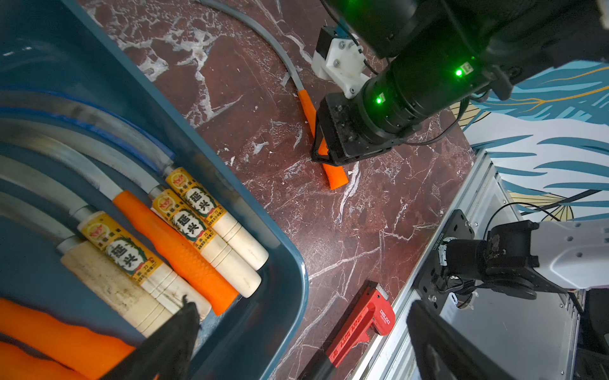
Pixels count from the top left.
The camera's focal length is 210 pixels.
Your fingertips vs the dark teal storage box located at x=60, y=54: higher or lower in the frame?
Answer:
lower
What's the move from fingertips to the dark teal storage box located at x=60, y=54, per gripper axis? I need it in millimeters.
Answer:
left: 222, then up: 104, then forward: 163
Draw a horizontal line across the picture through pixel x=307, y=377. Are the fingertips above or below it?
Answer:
above
